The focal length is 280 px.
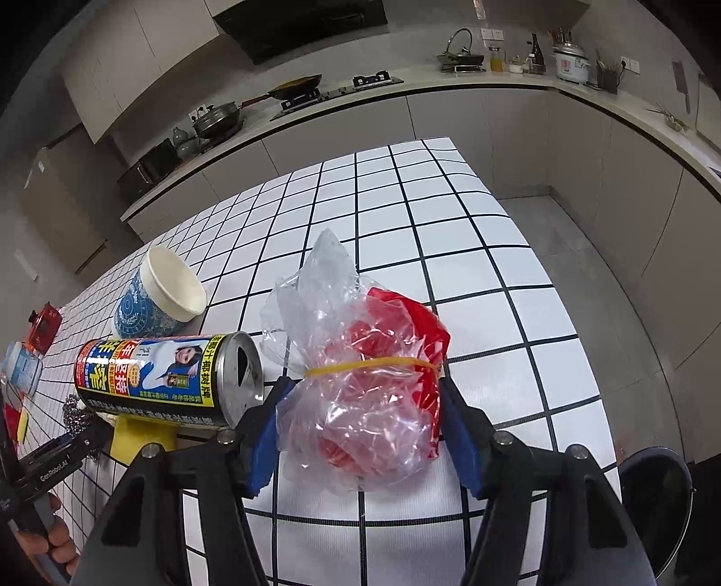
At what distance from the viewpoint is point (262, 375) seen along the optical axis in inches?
6.14

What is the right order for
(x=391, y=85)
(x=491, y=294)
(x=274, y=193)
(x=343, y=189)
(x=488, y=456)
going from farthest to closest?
(x=391, y=85) > (x=274, y=193) > (x=343, y=189) > (x=491, y=294) > (x=488, y=456)

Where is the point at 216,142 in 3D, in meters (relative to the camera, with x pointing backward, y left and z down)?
(-1.328, 0.915, -1.062)

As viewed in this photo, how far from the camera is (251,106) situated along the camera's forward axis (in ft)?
4.666

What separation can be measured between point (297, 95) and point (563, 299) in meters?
1.762

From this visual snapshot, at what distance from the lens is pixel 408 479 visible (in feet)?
0.345

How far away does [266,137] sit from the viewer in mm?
1177

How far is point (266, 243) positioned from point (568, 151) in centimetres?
165.8

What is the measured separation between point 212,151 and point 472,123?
1459mm

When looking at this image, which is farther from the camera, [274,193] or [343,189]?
[274,193]

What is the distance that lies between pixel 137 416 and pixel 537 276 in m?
0.254

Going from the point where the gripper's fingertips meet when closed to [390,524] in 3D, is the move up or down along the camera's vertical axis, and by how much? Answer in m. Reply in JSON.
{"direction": "down", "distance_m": 0.057}

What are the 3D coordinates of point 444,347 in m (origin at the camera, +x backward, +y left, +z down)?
(-0.108, -0.033, 0.015)

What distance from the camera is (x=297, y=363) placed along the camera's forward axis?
0.099m

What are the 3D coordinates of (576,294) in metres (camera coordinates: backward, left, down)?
(-1.010, -1.001, -0.079)

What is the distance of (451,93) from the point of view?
39.44 inches

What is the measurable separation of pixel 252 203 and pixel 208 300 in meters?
0.165

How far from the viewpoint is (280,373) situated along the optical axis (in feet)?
0.517

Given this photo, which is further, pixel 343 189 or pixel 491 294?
pixel 343 189

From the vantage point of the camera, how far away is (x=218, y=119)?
1.235 metres

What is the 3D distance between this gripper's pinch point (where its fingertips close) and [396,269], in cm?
8.7

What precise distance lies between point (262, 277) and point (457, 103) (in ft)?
4.660

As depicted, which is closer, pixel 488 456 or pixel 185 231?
pixel 488 456

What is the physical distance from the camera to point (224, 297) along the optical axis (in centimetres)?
22.1

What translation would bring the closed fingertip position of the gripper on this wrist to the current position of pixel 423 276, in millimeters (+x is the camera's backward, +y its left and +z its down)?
(-44, -38, -59)

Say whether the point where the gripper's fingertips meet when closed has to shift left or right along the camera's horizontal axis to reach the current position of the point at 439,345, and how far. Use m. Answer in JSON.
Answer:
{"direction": "right", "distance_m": 0.029}

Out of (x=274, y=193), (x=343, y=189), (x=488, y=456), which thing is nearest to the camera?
(x=488, y=456)
